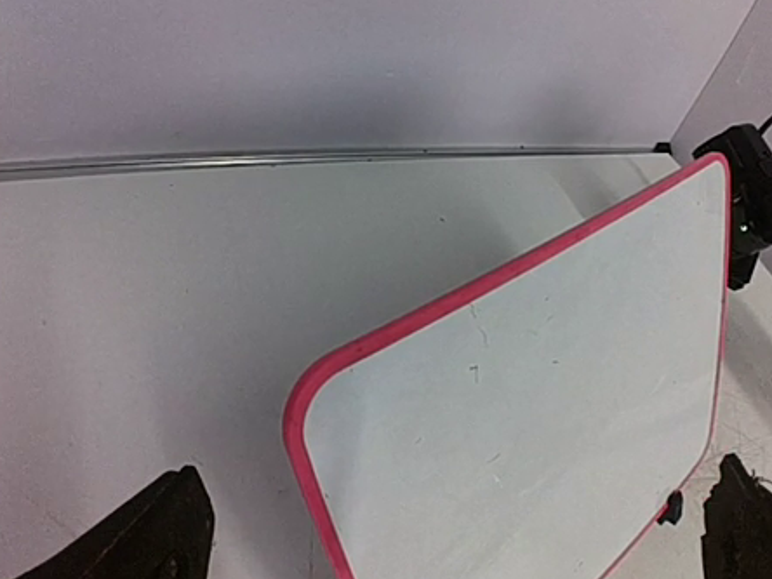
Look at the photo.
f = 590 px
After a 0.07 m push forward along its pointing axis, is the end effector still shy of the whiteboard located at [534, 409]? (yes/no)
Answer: Yes
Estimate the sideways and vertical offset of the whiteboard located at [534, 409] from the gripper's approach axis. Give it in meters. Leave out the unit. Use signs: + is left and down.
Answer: (-0.034, 0.109)
